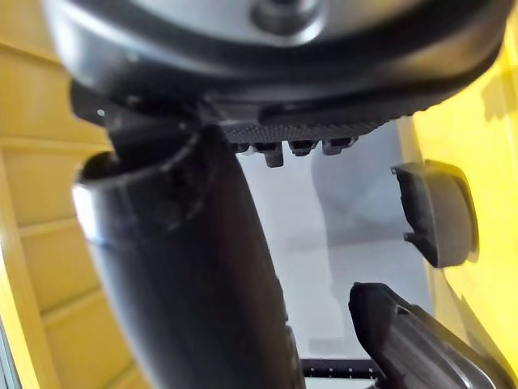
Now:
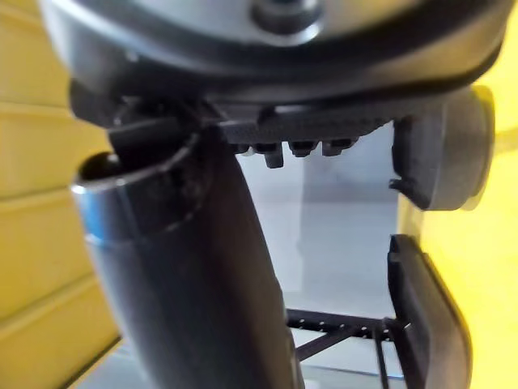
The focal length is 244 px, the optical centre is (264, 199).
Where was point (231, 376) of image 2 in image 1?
on the gripper
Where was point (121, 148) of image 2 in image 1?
on the gripper
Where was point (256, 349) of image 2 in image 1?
on the gripper
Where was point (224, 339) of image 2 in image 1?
on the gripper
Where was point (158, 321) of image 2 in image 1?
on the gripper
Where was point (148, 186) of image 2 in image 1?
on the gripper
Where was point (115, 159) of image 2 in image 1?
on the gripper
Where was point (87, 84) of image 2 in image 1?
on the gripper
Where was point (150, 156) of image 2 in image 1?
on the gripper
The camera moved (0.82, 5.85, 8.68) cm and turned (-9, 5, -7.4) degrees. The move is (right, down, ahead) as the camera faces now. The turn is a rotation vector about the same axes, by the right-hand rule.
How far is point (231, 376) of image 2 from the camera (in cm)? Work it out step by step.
In image 1: it moves with the camera, so can't triangulate
Depth: about 6.2 cm
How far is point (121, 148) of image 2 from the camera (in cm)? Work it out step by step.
In image 1: it moves with the camera, so can't triangulate
Depth: about 5.1 cm
